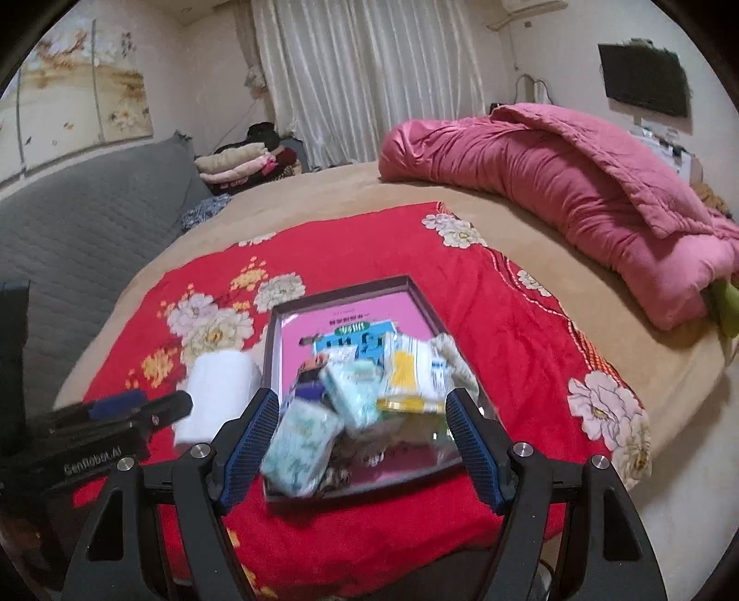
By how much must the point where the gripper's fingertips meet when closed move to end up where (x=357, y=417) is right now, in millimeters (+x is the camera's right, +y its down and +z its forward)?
(-6, 42, 86)

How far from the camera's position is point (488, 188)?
2.651 feet

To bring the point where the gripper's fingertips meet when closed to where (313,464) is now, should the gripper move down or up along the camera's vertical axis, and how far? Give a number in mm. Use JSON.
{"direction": "down", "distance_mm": 76}

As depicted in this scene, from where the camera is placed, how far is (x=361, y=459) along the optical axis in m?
0.230

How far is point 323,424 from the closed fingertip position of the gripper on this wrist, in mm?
99

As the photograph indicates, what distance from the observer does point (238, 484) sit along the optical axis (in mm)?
70

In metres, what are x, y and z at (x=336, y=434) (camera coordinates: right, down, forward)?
(-0.023, 0.093, 0.212)

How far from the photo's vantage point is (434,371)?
0.850 feet

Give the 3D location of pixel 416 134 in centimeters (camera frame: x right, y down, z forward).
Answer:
(20.7, -73.0, 96.0)

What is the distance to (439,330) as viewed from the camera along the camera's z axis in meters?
0.357

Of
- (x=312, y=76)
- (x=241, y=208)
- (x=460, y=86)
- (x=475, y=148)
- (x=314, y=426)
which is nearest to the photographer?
(x=314, y=426)

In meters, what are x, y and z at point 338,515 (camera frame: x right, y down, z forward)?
(-0.023, 0.176, 0.209)

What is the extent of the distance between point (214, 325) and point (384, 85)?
110.04 inches

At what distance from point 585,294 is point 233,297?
680mm

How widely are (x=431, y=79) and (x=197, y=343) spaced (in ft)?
10.198

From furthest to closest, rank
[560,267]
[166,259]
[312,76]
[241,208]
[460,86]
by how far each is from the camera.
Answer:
[460,86] > [312,76] > [241,208] > [166,259] > [560,267]

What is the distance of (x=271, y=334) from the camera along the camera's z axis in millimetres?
389

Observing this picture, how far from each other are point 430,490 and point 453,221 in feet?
2.008

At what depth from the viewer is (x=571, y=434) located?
0.730 feet

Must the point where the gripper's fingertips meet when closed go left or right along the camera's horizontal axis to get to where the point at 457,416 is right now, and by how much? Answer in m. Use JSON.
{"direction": "right", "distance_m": 0.035}

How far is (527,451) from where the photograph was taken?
71 millimetres

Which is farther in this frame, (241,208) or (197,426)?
(241,208)

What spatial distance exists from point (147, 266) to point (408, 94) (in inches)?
107.15

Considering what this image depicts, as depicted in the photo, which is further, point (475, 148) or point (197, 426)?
point (475, 148)

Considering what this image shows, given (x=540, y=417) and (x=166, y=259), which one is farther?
(x=166, y=259)

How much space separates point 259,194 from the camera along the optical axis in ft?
4.620

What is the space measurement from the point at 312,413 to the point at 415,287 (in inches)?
10.47
